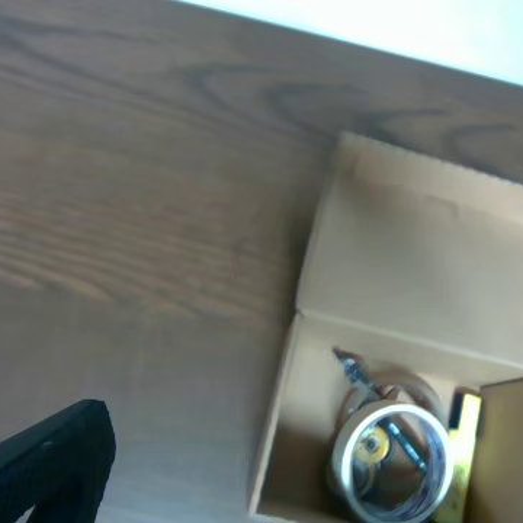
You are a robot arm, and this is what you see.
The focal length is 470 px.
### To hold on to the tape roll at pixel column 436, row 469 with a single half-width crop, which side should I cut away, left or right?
Left.

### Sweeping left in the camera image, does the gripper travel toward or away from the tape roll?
Away from.

